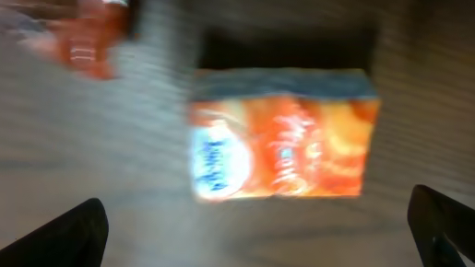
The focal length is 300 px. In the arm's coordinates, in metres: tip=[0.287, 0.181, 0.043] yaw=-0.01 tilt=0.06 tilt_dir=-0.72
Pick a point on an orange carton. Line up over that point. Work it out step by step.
Orange carton: at (280, 133)
Going straight down, the gripper lands at: (247, 179)
Error right in the picture: about 0.012 m
Error up in the picture: about 0.019 m
Picture right, in the arm's axes = (cos(yaw), sin(yaw)) = (cos(-0.01), sin(-0.01)) = (1.000, -0.010)
Picture up, in the arm's axes = (-sin(yaw), cos(yaw)) = (0.010, 1.000)
Move = error right * picture right + error up * picture up = 0.012 * (1.000, -0.010) + 0.019 * (0.010, 1.000) = (0.012, 0.019) m
New position = tip + move = (0.287, 0.181) + (0.012, 0.019) = (0.299, 0.200) m
Distance to move = sqrt(0.012^2 + 0.019^2) = 0.022 m
Lined up before moving (within 0.02 m)? 0.022 >= 0.02, so no
